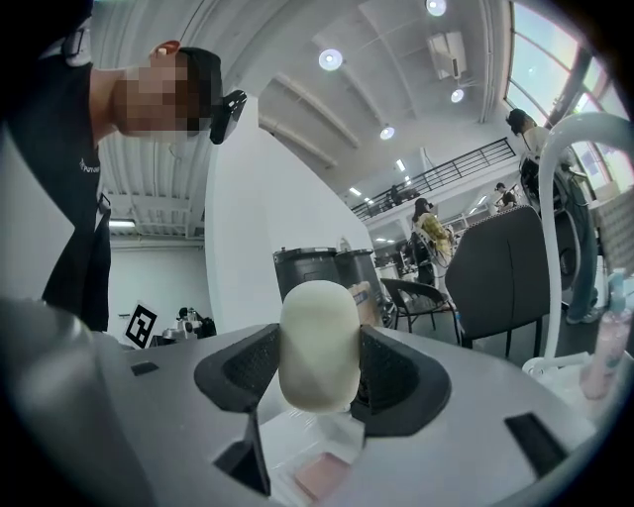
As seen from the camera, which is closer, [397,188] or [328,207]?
[328,207]

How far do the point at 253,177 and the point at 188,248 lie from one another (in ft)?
12.183

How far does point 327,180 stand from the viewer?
6085 millimetres

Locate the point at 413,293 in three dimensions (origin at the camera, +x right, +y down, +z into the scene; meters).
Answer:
(0.671, 0.288, 0.920)

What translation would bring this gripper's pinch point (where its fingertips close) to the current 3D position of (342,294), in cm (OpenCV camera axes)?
(2.6, -2.1, 0.3)

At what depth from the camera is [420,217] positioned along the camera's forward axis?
5.057 ft

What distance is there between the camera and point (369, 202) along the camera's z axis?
5.687 metres

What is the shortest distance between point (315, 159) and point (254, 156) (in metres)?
5.689

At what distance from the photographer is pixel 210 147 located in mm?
1189

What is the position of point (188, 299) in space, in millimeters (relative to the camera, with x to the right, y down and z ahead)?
(-2913, 1074, 2704)

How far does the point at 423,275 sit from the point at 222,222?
2.001m

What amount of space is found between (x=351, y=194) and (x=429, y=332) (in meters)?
5.987

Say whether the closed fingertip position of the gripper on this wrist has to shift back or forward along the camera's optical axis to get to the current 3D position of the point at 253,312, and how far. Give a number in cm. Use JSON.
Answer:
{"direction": "forward", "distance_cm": 38.2}

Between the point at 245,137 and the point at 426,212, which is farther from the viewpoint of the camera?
the point at 426,212

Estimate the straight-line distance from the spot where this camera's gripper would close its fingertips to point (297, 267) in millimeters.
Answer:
869

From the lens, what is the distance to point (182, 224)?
2.563 meters

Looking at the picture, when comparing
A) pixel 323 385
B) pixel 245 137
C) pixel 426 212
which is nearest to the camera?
pixel 323 385

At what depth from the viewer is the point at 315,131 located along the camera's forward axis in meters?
4.278

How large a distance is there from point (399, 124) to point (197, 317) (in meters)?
7.476

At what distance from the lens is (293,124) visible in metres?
3.876

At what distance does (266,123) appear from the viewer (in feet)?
11.823

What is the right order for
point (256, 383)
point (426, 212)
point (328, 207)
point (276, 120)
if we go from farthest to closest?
point (276, 120) > point (328, 207) > point (426, 212) > point (256, 383)

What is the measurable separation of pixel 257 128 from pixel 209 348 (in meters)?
1.172

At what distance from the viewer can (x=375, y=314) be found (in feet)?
3.540

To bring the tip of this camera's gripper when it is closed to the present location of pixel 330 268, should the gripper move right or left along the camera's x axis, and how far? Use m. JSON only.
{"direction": "right", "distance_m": 0.109}

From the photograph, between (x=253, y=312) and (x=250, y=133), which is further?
(x=250, y=133)

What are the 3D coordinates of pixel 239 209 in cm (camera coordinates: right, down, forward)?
(-31.9, -17.6, 56.1)
